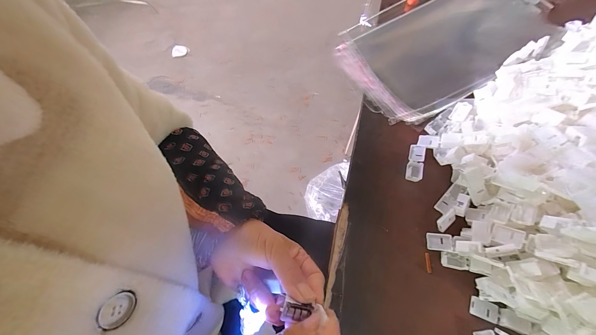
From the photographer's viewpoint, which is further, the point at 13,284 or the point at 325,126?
the point at 325,126

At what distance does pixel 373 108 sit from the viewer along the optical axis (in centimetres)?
40.9

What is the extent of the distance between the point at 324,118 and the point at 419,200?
984 millimetres

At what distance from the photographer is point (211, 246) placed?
25.6cm

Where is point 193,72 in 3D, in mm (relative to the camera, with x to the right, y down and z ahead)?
(-561, -511, 1419)

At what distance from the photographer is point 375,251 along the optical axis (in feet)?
1.053

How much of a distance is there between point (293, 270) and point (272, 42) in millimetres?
1521

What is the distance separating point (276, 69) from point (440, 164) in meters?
1.247

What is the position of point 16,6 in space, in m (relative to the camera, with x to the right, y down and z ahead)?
(-0.171, -0.098, 0.161)

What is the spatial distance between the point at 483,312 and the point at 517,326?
0.100ft

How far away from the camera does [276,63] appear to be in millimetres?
1463

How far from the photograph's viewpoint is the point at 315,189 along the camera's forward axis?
40.64 inches

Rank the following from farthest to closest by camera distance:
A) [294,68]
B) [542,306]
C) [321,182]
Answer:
[294,68]
[321,182]
[542,306]

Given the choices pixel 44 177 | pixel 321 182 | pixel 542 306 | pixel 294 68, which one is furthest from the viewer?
pixel 294 68

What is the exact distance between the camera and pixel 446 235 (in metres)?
0.321

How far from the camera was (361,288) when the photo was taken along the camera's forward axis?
30.3 cm

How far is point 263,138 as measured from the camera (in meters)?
1.251

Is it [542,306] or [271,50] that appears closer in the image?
[542,306]

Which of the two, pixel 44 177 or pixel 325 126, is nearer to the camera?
pixel 44 177

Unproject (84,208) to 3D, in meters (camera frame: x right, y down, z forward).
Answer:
(-0.142, 0.028, 0.176)

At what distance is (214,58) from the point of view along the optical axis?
1.438m

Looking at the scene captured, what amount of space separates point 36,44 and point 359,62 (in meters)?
0.395

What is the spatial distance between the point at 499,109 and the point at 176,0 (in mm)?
1997
